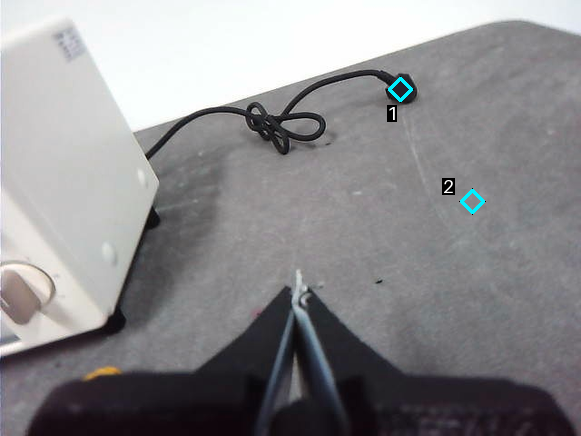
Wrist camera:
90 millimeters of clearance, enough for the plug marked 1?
yes
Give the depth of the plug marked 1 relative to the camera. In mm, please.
511 millimeters
